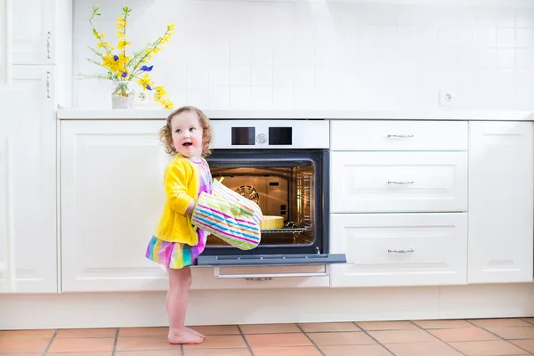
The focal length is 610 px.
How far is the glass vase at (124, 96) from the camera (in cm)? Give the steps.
Endpoints: (123, 80), (123, 109)
Actual span: about 11.9 cm
Apparent span = 109 - 80 = 29 px
Depth = focal length * actual span / apparent span = 610 * 11.9 / 29 = 250.3 cm
